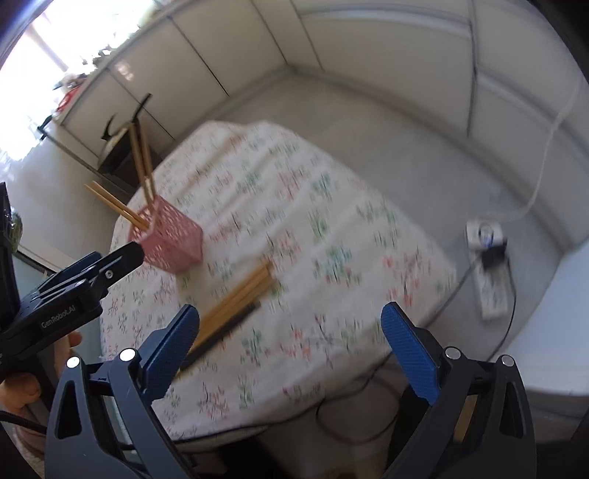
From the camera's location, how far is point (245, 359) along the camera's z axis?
0.234 m

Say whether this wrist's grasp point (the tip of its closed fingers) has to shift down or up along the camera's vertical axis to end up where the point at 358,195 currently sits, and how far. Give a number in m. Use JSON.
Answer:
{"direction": "up", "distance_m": 0.096}

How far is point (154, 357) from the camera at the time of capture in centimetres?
6.5

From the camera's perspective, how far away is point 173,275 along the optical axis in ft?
1.124

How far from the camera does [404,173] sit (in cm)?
55.2

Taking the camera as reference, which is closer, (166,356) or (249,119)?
(166,356)

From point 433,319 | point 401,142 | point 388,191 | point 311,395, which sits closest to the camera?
point 311,395

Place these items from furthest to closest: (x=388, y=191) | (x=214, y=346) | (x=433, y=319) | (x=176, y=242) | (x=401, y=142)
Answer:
(x=401, y=142), (x=388, y=191), (x=433, y=319), (x=176, y=242), (x=214, y=346)

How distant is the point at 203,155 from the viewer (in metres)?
0.456

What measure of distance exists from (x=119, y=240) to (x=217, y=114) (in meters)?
0.998

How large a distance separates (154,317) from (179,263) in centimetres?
11.6

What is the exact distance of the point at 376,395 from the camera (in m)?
0.362

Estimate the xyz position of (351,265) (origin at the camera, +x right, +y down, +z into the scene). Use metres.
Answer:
(0.065, 0.023, 0.235)

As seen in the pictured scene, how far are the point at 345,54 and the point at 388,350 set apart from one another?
916mm

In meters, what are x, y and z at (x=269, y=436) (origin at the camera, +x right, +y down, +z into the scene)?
(-0.051, 0.457, 0.393)

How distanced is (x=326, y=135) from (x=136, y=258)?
2.478 feet

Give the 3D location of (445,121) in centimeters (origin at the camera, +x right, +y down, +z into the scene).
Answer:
(44.6, -35.1, 46.7)

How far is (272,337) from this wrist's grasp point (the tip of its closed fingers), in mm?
126

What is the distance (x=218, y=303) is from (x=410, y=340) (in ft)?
0.831

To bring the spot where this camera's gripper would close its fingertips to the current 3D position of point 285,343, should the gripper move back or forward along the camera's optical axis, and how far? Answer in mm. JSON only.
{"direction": "forward", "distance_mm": 97}

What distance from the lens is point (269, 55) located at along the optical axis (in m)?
0.972

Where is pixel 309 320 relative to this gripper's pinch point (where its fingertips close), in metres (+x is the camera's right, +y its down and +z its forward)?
(0.019, 0.044, 0.098)

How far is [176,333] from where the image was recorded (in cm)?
8.3

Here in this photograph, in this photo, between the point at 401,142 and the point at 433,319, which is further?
the point at 401,142

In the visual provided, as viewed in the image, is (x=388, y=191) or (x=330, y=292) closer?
(x=330, y=292)

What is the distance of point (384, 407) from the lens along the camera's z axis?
1.125 feet

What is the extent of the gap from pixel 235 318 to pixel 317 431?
35.6cm
